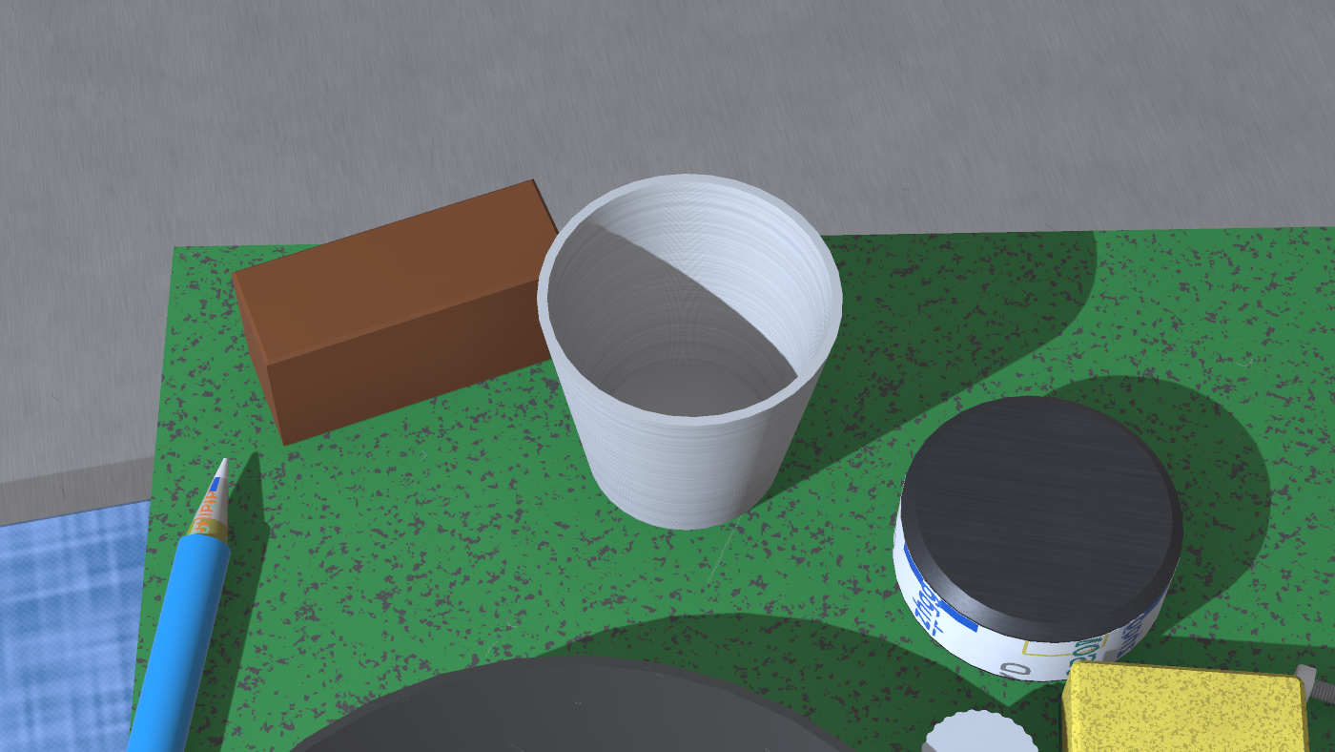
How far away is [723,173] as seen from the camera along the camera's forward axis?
6.217 feet

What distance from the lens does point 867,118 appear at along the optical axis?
1925 mm

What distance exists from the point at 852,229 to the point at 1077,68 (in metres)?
0.24

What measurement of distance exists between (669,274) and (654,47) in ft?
3.90

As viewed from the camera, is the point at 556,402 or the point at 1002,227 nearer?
the point at 556,402

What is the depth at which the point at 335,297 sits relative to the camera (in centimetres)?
78.1

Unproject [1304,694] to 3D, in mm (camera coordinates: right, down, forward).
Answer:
(185, 92, 737)

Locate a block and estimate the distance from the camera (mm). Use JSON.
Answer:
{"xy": [398, 311], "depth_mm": 778}

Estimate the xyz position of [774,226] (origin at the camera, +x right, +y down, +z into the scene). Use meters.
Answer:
(0.032, -0.045, 0.764)

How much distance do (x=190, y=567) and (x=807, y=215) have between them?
1149mm

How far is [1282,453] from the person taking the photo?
0.81m

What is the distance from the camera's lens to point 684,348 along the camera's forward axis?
818 millimetres

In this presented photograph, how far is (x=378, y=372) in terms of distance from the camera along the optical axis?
794mm

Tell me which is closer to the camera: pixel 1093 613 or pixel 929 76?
pixel 1093 613

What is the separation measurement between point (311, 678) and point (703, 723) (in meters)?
0.12

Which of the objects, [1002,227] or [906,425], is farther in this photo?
[1002,227]

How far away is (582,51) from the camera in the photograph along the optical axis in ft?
6.42

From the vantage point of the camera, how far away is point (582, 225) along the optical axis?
2.481 ft
